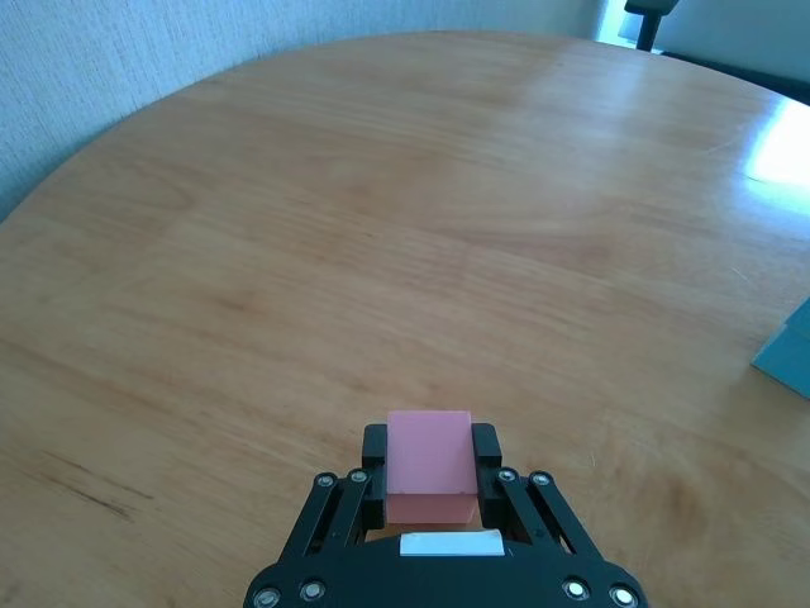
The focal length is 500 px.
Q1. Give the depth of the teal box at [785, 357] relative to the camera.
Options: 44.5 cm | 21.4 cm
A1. 21.4 cm

